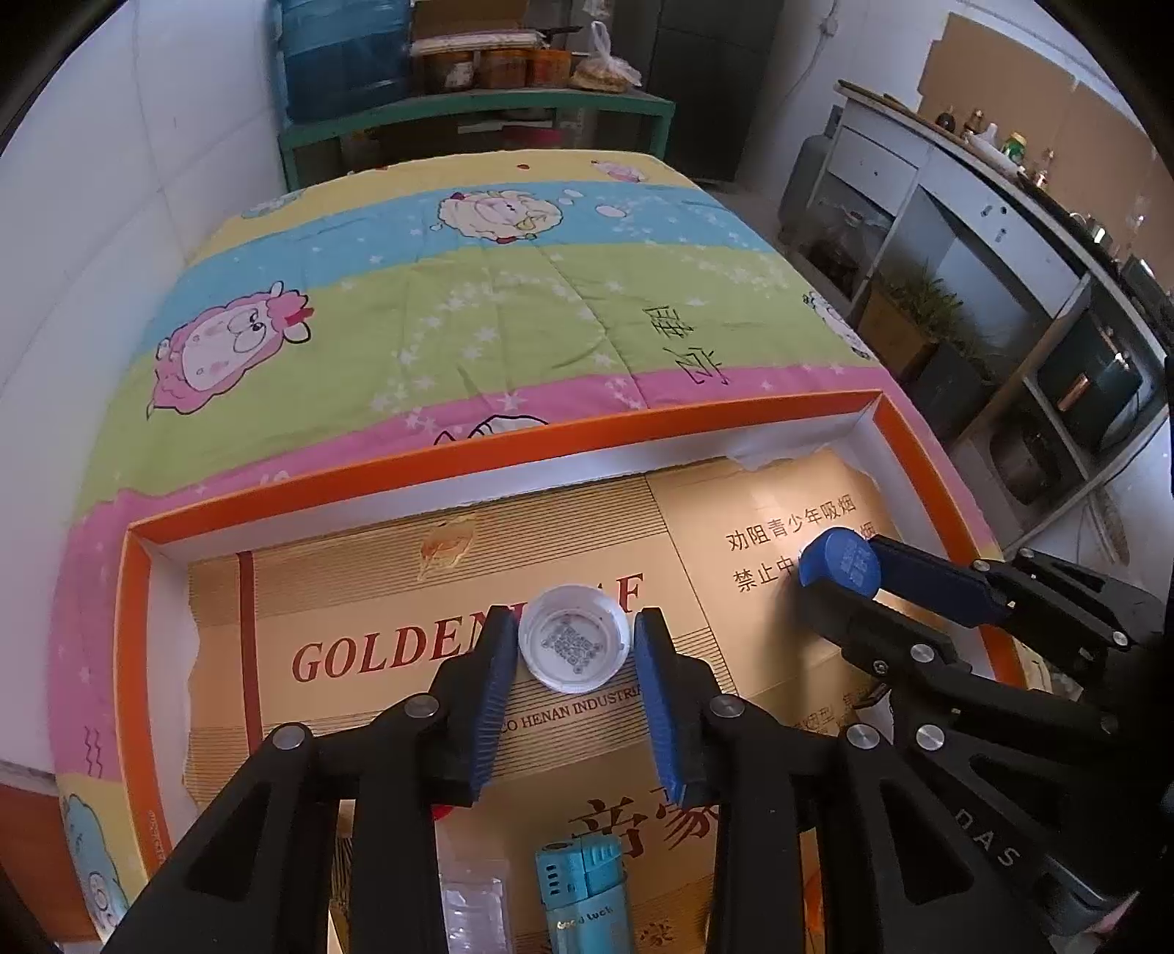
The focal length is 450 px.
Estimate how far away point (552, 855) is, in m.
0.087
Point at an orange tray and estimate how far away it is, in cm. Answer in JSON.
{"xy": [507, 443], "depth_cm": 13.0}
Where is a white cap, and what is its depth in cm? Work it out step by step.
Position in the image: (574, 646)
Opposite edges: (574, 583), (574, 694)
Size in pixels = 694 - 583 = 111 px
Physical size ≈ 3.1 cm
Distance from the camera = focal length × physical size / size in pixels = 450 × 3.1 / 111 = 12.6 cm
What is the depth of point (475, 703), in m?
0.083
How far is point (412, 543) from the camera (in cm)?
13.9
